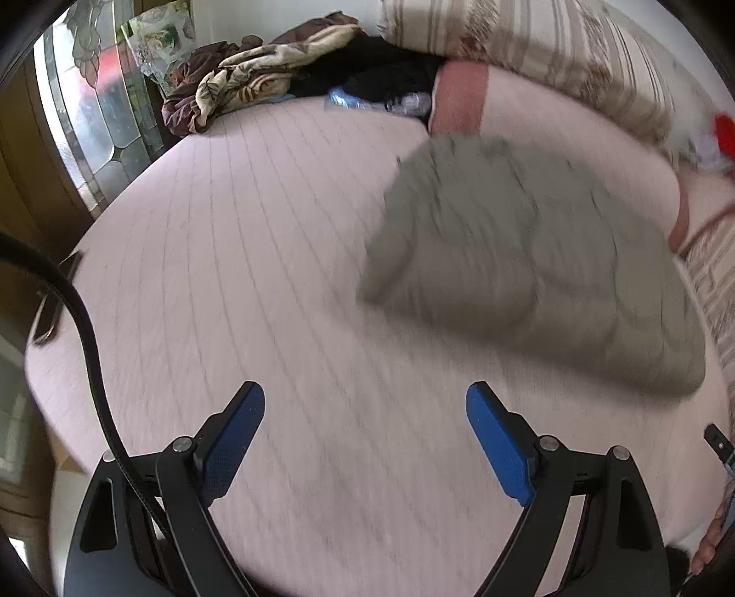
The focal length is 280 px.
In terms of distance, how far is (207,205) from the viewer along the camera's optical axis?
1.077ft

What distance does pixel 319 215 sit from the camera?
1.065 ft

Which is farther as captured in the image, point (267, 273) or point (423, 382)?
point (267, 273)

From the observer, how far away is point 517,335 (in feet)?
0.690

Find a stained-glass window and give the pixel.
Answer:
[96, 115]

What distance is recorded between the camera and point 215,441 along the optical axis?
0.070 metres

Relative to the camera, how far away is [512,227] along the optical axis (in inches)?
8.63

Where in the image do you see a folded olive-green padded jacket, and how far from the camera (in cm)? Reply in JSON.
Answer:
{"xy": [528, 261], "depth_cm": 19.3}

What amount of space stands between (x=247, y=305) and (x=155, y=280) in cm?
13.1

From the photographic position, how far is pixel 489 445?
3.34 inches

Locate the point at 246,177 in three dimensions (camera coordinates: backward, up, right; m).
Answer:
(-0.368, 0.195, -0.180)

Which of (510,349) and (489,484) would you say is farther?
(510,349)

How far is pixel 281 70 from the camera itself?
47.5 centimetres

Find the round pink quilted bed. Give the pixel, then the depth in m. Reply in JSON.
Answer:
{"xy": [229, 275], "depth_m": 0.264}

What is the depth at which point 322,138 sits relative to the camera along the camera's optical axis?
0.440m

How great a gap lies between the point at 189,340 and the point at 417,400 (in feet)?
0.675

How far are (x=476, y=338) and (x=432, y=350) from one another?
0.046 m

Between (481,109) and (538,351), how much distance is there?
51.7 cm

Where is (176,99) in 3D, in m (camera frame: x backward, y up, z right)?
(-0.445, 0.525, -0.482)

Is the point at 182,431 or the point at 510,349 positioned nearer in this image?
the point at 182,431
